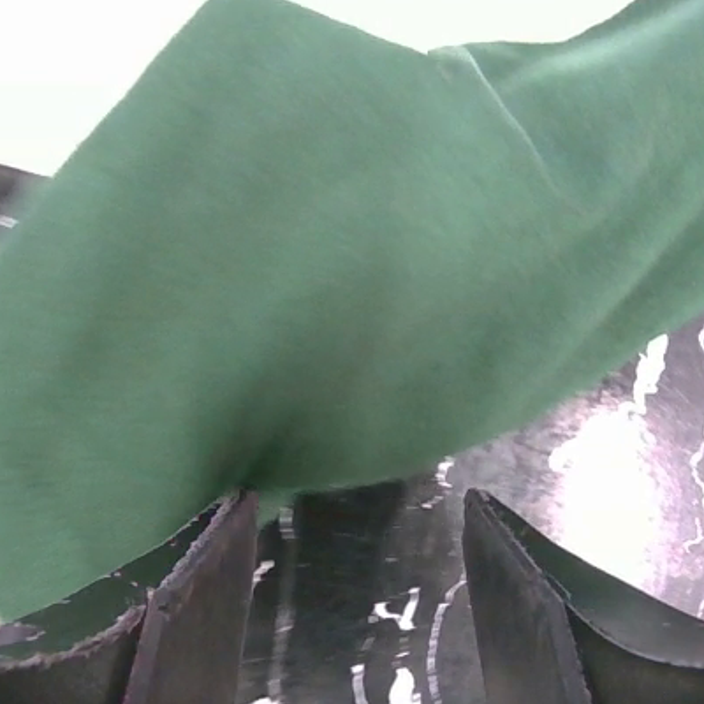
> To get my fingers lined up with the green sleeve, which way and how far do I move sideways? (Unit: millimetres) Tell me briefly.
Should be 5 mm to the left.
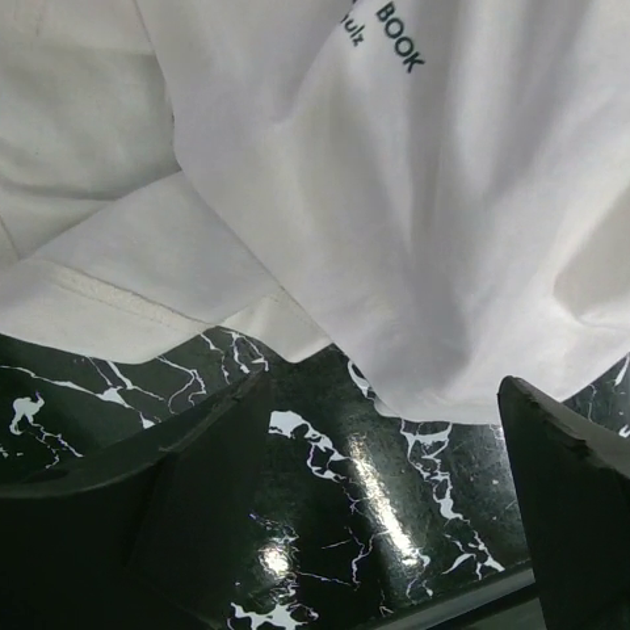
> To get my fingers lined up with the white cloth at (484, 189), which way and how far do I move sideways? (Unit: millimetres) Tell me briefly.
Should be 27 mm to the right.
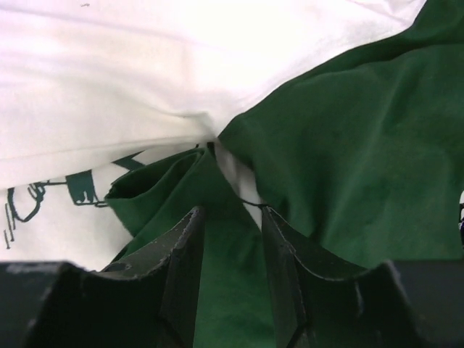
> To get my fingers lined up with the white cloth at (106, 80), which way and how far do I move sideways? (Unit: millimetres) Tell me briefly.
Should be 78 mm to the left.
